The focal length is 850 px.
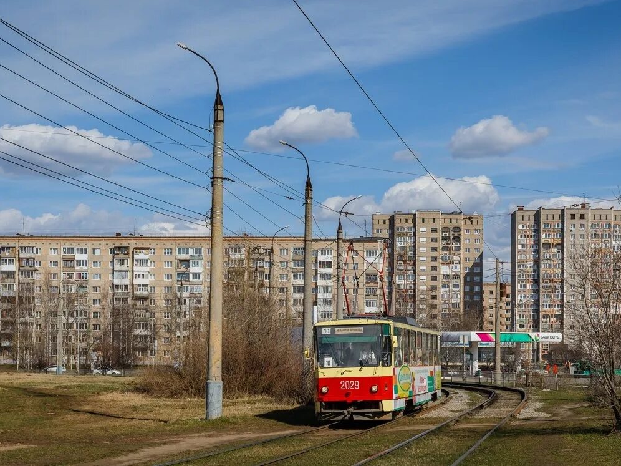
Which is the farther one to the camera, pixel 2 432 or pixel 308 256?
pixel 308 256

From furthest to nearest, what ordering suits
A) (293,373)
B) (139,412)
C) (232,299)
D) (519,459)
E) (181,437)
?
1. (232,299)
2. (293,373)
3. (139,412)
4. (181,437)
5. (519,459)

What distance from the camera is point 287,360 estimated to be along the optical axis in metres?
34.2

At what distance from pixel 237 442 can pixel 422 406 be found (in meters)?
13.5

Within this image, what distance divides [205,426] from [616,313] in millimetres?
9882

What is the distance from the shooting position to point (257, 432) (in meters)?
20.1

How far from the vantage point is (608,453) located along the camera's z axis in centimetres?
1486

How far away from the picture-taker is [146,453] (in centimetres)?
1562

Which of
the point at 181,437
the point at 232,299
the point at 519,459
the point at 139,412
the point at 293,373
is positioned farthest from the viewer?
the point at 232,299

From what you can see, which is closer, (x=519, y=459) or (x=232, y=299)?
(x=519, y=459)

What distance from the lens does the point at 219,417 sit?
21.7 m

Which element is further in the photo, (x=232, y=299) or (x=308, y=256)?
(x=232, y=299)

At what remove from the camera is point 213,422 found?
21.2 meters

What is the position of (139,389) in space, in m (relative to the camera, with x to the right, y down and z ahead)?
(-7.44, 6.81, 37.12)

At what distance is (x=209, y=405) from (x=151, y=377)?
14.5m

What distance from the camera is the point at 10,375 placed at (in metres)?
60.3

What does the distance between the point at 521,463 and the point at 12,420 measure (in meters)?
14.6

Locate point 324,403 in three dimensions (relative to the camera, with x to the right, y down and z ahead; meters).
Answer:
(0.37, 4.55, 22.80)

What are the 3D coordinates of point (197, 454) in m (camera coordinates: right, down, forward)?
(-2.02, 3.98, 15.33)

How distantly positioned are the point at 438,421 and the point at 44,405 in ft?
43.6

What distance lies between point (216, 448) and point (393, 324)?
8.51 metres

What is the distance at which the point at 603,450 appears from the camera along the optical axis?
15293 mm

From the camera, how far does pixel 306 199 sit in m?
29.8
